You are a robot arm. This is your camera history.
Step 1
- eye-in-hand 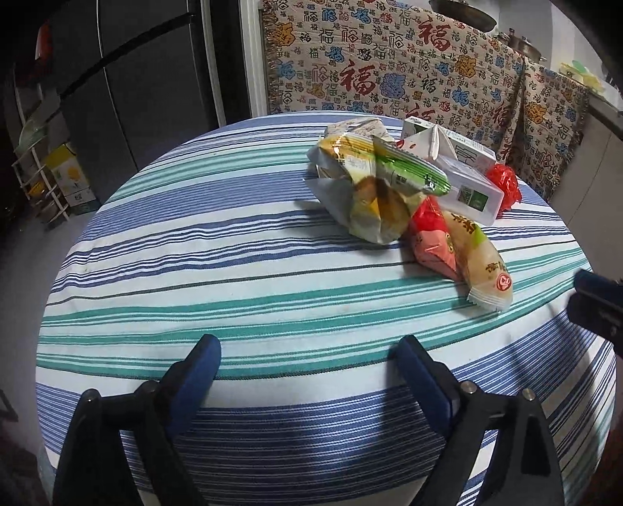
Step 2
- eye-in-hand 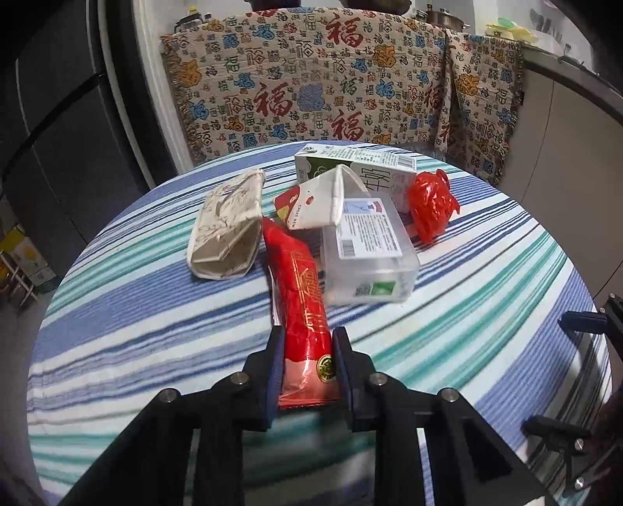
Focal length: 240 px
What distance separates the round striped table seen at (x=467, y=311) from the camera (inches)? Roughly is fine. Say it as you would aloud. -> five inches
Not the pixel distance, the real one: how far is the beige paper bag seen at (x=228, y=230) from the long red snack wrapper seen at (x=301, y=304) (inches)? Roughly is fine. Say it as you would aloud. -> three inches
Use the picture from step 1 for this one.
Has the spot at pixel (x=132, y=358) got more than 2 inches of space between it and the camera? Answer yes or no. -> yes
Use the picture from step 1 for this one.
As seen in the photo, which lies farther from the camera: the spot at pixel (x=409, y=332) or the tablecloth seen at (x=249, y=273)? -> the tablecloth seen at (x=249, y=273)
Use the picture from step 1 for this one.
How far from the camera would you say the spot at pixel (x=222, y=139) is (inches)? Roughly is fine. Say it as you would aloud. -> eleven inches
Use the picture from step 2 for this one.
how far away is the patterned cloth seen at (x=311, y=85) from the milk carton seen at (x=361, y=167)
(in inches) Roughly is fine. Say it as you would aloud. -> twenty-three inches
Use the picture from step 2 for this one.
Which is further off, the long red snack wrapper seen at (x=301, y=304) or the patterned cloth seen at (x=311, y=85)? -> the patterned cloth
